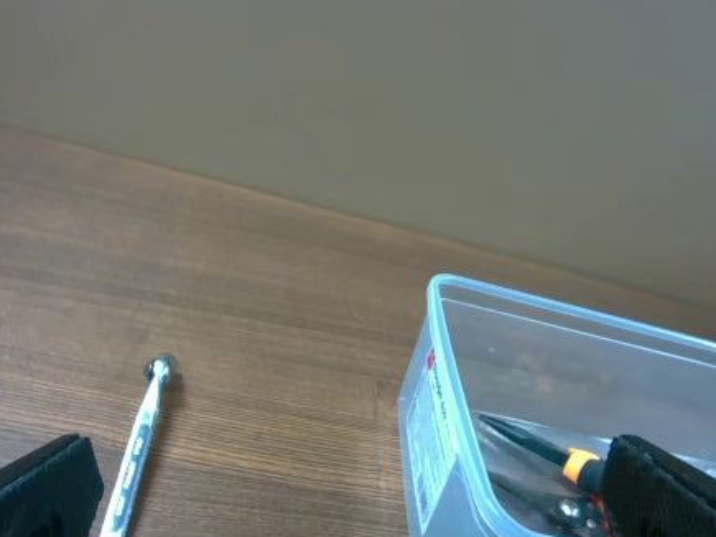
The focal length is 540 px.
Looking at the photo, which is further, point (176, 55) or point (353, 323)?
point (176, 55)

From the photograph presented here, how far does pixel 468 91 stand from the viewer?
0.558 metres

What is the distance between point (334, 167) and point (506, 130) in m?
0.191

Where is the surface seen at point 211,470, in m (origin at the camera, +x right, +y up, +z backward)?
(-0.078, -0.108, -0.283)

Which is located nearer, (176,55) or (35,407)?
(35,407)

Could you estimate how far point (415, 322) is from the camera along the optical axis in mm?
470

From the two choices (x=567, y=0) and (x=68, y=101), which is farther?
(x=68, y=101)

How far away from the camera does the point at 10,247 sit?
1.290 ft

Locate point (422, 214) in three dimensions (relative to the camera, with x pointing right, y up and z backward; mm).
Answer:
(75, 63, -632)

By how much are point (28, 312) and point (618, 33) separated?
56.9 centimetres

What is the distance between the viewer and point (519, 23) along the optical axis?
0.524 meters

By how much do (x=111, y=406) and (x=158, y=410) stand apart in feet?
0.088

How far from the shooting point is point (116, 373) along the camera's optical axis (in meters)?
0.321

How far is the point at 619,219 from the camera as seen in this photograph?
63.6cm

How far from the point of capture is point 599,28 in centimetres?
52.6

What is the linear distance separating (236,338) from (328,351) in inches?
2.69

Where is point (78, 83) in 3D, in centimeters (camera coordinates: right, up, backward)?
(-29.1, 19.2, -55.1)

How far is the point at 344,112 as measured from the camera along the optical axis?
0.569m

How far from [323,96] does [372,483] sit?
15.65 inches

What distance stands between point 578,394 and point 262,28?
17.17 inches

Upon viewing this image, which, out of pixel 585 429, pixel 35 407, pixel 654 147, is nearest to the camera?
pixel 35 407

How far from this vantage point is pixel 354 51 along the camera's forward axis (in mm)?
538

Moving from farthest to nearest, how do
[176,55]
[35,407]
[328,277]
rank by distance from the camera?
[176,55] → [328,277] → [35,407]
